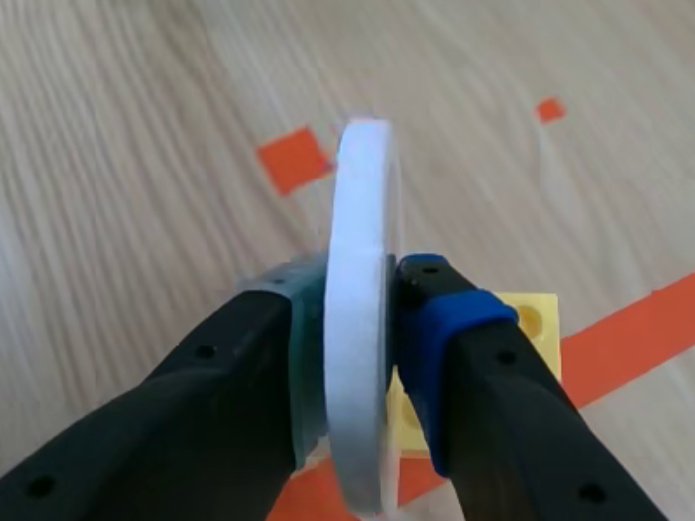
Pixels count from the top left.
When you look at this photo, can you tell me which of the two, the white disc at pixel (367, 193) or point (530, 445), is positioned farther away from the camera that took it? white disc at pixel (367, 193)
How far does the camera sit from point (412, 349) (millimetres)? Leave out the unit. 109
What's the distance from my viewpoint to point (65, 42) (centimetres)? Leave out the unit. 24.8
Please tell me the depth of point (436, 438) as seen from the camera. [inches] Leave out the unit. 4.2
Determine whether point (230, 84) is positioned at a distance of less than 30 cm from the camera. yes
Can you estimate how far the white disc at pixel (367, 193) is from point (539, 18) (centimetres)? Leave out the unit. 18.7
